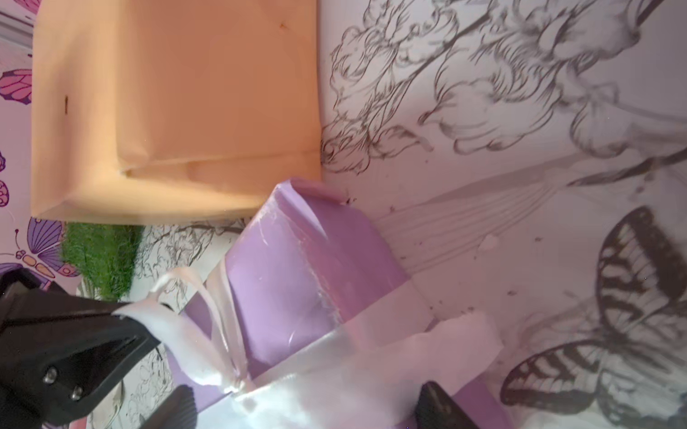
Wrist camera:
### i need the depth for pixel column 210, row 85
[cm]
13.9 cm.

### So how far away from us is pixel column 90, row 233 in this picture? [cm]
42.4 cm.

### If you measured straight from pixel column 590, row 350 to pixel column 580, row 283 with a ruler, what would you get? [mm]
25 mm.

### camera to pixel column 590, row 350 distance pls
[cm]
13.4 cm.

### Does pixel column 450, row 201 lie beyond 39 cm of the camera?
No.

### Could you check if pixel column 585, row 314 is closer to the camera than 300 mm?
Yes.

